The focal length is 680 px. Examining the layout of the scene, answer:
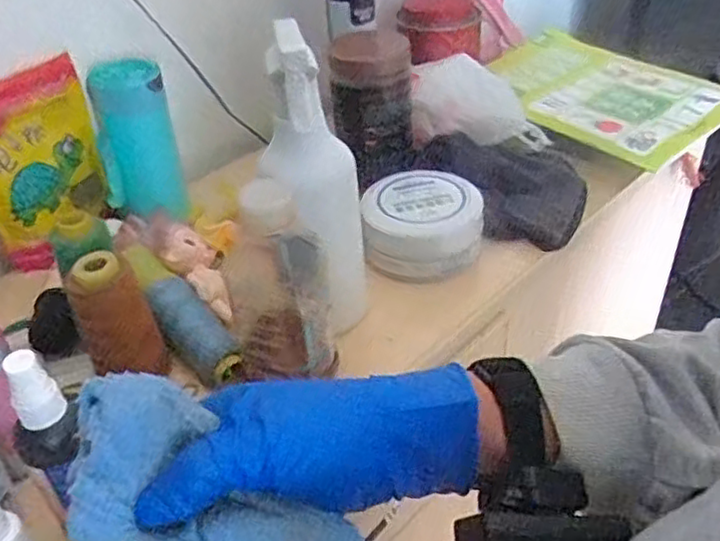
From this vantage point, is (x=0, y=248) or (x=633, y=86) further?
(x=633, y=86)

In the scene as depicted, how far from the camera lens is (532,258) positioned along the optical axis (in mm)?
586

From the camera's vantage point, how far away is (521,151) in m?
0.657

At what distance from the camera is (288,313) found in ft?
1.389

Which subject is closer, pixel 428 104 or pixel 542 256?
pixel 542 256

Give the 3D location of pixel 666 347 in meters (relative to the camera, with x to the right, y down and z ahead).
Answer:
(0.146, 0.036, 0.327)

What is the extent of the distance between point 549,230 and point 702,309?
1.237 meters

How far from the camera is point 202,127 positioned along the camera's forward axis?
70.4 cm

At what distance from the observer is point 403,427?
29.4 cm

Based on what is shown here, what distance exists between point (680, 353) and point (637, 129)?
14.83 inches

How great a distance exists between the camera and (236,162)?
0.724 m

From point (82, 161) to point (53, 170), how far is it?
2.7 centimetres

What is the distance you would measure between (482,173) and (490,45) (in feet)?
1.091

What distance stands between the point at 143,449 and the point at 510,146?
19.04 inches

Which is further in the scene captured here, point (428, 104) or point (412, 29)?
point (412, 29)

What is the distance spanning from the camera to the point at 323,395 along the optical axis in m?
0.302

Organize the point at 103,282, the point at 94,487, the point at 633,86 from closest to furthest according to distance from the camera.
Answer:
the point at 94,487
the point at 103,282
the point at 633,86

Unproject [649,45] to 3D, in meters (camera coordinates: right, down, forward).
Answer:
(0.655, -0.509, 1.527)

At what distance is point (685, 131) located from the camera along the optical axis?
0.635 m

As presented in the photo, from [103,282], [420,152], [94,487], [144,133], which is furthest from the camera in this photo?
[420,152]

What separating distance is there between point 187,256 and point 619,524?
38.8cm

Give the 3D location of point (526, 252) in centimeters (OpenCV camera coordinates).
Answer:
(14.4, -1.6, 59.0)

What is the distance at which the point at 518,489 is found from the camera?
301 mm
